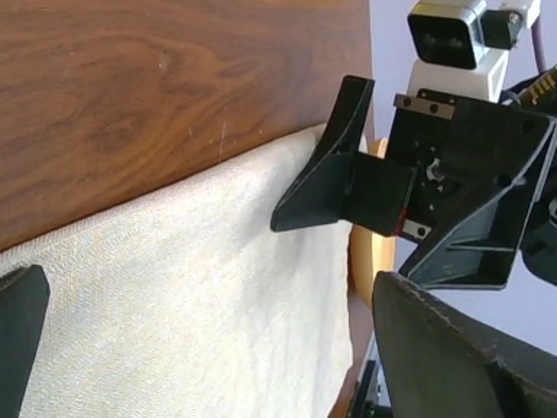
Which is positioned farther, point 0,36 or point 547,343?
point 547,343

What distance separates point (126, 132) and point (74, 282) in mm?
58

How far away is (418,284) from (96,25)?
20.0 cm

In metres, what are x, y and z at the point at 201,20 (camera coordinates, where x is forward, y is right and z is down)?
(0.251, -0.035, -0.085)

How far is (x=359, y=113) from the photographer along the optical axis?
377 millimetres

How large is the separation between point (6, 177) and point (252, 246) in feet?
0.59

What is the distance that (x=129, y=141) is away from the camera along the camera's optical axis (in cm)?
19.8

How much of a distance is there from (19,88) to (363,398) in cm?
57.2

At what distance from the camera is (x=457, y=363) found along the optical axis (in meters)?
0.10

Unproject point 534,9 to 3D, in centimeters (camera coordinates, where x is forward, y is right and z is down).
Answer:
(34.6, 15.4, -12.1)

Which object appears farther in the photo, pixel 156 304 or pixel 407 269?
pixel 407 269

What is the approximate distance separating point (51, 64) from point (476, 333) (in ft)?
0.43

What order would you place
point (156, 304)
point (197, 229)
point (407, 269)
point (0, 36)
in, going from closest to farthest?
point (0, 36) → point (156, 304) → point (197, 229) → point (407, 269)

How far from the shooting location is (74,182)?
16.9cm

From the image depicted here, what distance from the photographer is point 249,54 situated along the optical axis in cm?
30.9

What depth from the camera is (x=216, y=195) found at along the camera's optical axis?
263 mm

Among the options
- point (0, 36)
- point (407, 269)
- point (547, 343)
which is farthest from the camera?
point (547, 343)

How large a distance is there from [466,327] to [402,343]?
0.070 ft

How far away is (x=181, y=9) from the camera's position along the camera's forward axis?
0.23 m

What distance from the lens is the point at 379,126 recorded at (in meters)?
0.81

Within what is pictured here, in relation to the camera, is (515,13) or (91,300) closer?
(91,300)

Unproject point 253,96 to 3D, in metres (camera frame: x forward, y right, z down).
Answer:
(0.318, -0.014, -0.064)

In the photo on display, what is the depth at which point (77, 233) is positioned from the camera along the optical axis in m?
0.17
